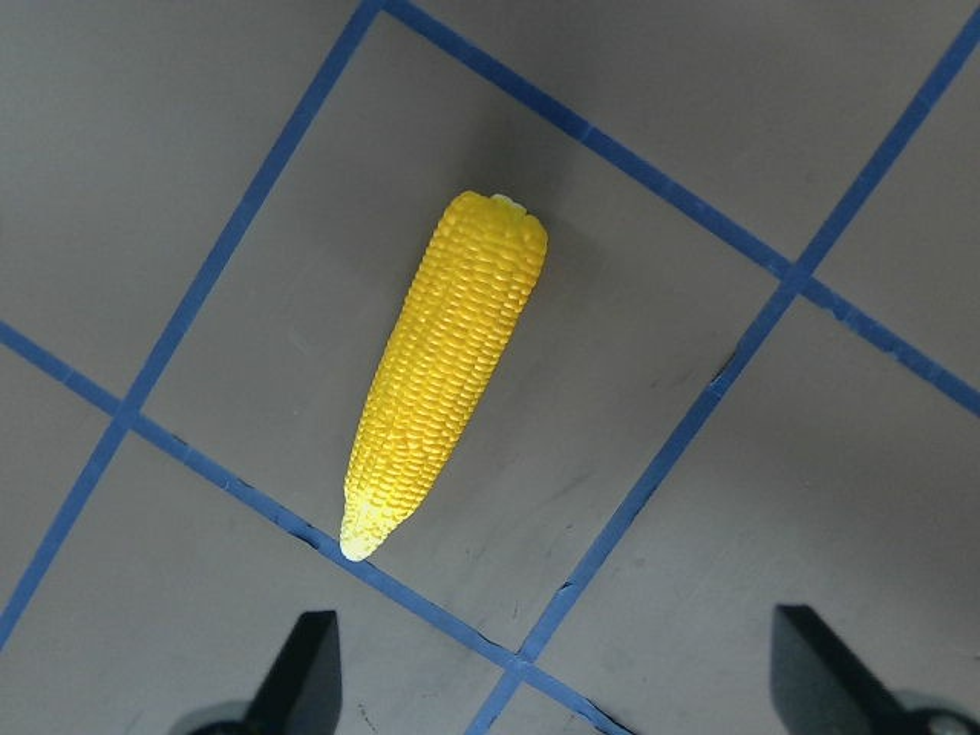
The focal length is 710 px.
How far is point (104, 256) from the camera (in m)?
0.347
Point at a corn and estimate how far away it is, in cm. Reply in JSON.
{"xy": [475, 282], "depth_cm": 29.6}
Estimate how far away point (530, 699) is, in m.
0.366
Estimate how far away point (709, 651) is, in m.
0.359
